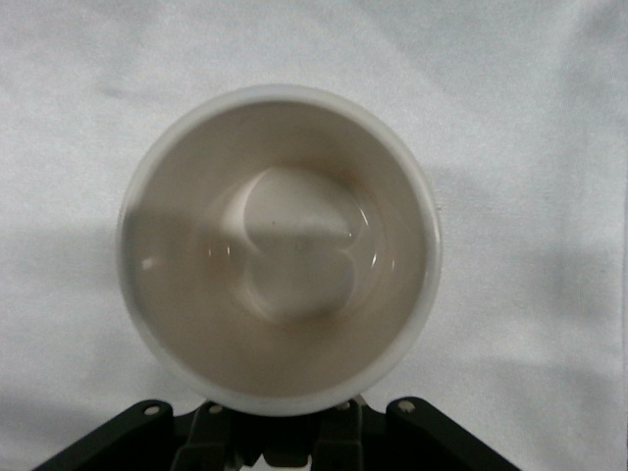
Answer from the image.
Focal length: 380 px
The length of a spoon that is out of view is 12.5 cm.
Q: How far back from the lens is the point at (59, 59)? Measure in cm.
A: I'd say 20.5 centimeters.
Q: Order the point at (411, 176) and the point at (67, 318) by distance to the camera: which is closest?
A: Should be the point at (411, 176).
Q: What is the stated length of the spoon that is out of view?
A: 12.5 cm
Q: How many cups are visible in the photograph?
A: There is one cup visible.
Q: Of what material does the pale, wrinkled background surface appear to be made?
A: It appears to be made of fabric.
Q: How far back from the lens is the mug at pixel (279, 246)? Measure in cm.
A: That's 17.5 centimeters.
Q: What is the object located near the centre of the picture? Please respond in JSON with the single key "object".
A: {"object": "cup"}
